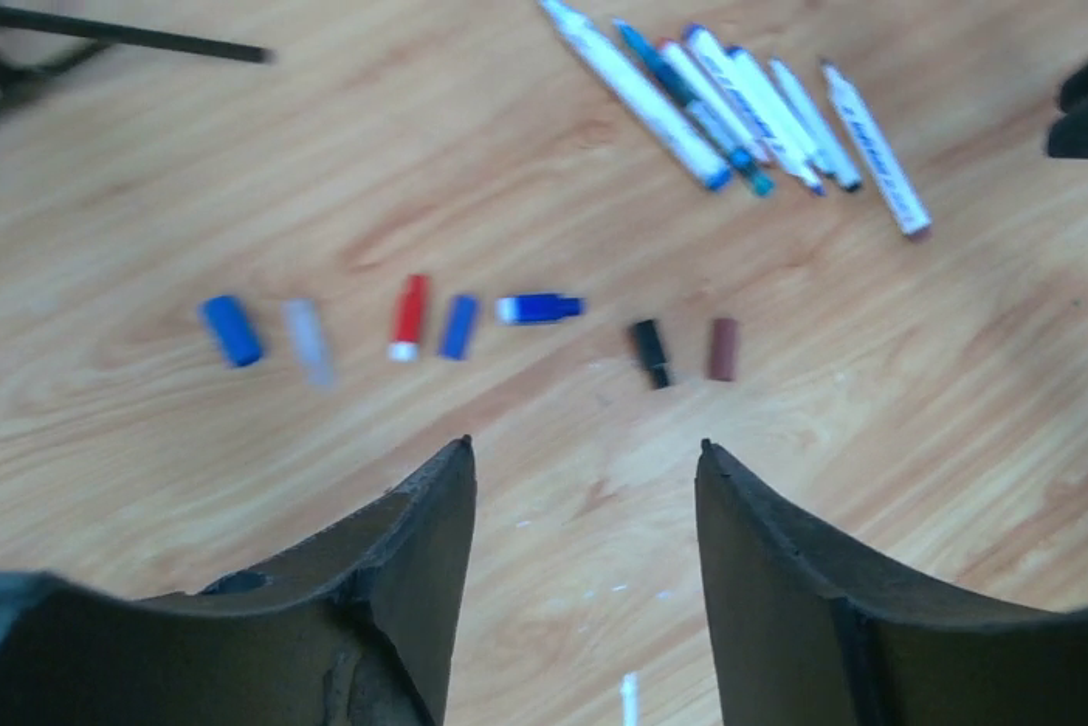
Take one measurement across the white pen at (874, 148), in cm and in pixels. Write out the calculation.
Physical size ≈ 11.1 cm
Edge pixels: (825, 58), (923, 238)
Size in pixels = √((923 - 825)² + (238 - 58)²) = 205 px
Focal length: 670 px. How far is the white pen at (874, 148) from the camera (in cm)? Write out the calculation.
Distance from the camera = focal length × physical size / size in pixels = 670 × 11.1 / 205 = 36.3 cm
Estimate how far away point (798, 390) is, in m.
0.340
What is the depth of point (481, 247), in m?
0.328
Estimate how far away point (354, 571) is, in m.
0.078
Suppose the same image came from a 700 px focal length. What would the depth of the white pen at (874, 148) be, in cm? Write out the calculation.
Distance from the camera = focal length × physical size / size in pixels = 700 × 11.1 / 205 = 37.9 cm
